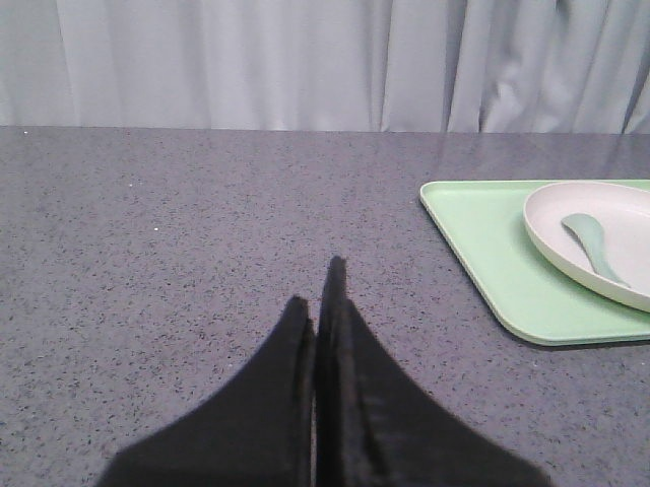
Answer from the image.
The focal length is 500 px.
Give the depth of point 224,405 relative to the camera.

7.2cm

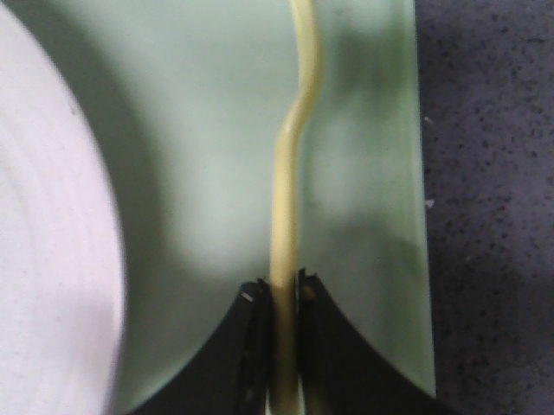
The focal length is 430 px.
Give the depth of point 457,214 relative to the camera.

14.1cm

